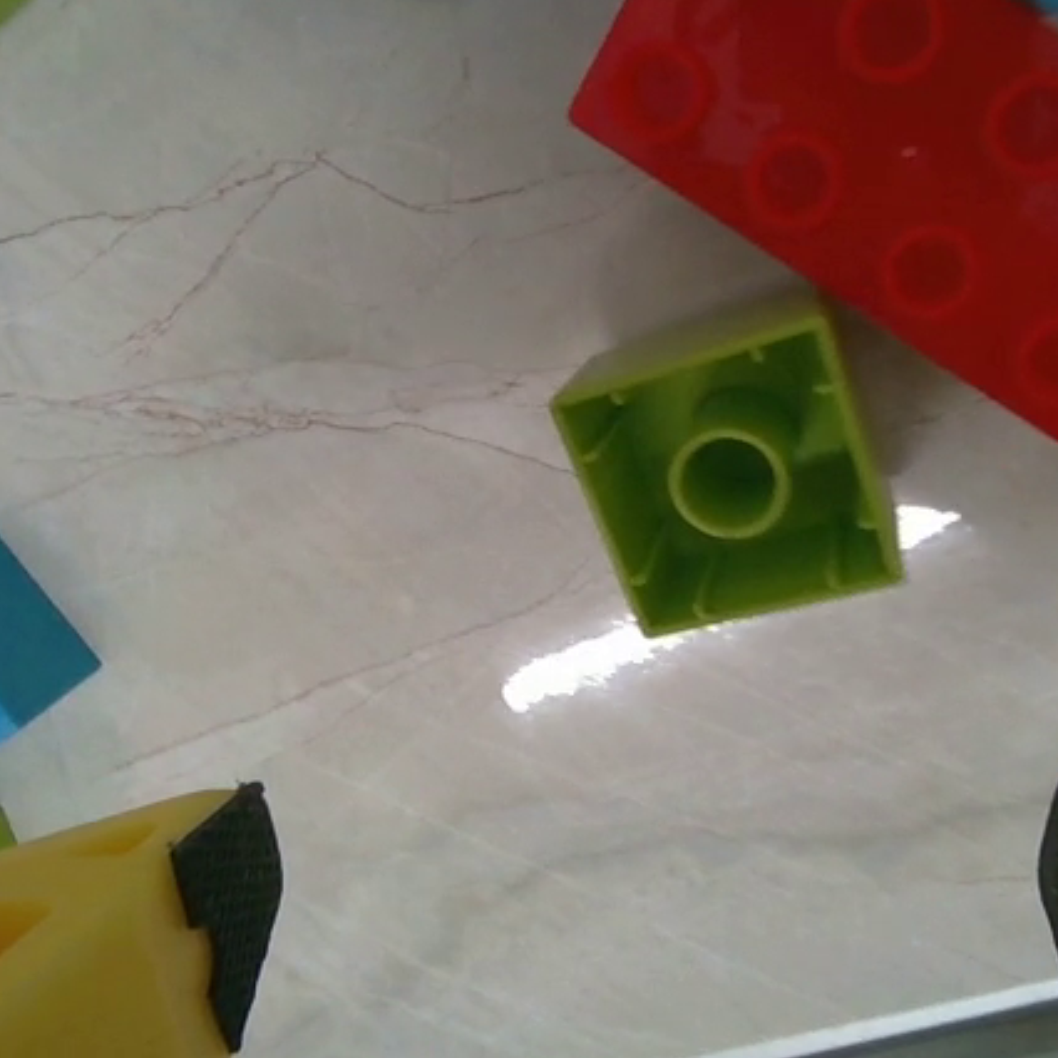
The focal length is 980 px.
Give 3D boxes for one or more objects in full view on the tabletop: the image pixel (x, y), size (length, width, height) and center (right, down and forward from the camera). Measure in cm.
1. green toy brick: [723, 465], [3.3, 3.2, 2.3], [2.5, -1.0, 11.6] cm

